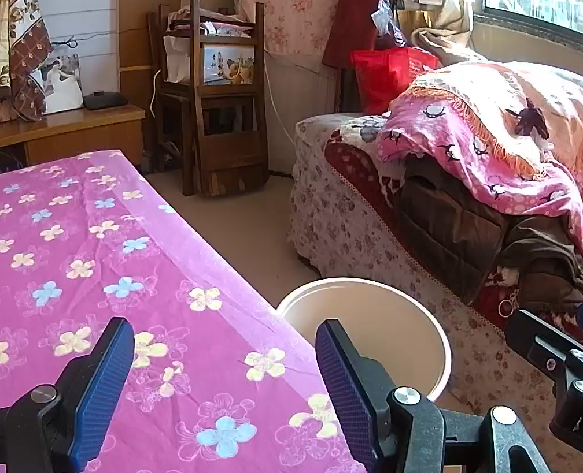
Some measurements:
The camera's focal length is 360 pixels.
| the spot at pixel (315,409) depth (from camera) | 276 millimeters. |
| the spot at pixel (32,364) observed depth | 250 millimeters. |
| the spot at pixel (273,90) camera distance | 1694 millimeters. |
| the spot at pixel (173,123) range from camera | 1707 millimeters. |
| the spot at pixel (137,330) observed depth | 319 millimeters. |
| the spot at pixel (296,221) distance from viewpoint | 1196 millimeters. |
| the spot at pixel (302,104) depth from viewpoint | 1742 millimeters. |
